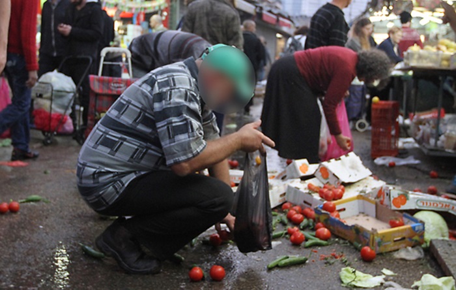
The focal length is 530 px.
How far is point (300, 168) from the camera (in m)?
4.992
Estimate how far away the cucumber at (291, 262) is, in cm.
341.4
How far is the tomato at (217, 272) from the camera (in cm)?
313.5
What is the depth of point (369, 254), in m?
3.479
